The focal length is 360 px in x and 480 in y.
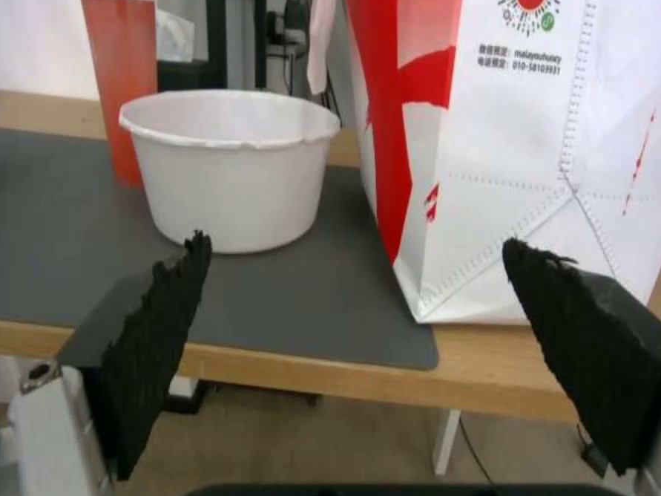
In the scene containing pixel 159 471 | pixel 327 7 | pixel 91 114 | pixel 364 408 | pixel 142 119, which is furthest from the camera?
pixel 364 408

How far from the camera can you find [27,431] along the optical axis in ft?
0.20

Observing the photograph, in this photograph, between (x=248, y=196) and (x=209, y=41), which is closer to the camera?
(x=248, y=196)

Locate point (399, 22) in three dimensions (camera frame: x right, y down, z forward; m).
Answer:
(0.051, -0.126, 0.266)

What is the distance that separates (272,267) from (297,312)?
2.62 inches

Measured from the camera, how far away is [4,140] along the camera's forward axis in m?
0.58

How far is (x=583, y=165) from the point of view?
0.852 ft

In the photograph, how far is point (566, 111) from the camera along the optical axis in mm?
248

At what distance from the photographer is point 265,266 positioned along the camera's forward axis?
1.194ft

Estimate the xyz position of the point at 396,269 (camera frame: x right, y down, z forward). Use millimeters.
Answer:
(58, 15, 318)

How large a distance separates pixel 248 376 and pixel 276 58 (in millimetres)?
1693

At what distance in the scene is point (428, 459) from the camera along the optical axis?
1.17 m

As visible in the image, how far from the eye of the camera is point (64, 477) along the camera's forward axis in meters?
0.06

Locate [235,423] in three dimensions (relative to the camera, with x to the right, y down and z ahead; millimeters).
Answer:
(-319, 441, 1198)

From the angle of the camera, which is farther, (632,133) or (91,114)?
(91,114)

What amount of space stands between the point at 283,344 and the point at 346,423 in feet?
3.44

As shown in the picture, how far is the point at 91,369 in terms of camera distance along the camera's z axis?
0.07 meters

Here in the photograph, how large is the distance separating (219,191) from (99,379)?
264 millimetres

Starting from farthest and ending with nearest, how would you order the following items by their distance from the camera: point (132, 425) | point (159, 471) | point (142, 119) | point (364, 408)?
point (364, 408) → point (159, 471) → point (142, 119) → point (132, 425)

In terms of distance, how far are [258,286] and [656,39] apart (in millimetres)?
323

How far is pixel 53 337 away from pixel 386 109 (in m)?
0.29

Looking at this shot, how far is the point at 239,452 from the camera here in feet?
3.68

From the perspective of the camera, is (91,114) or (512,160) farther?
(91,114)
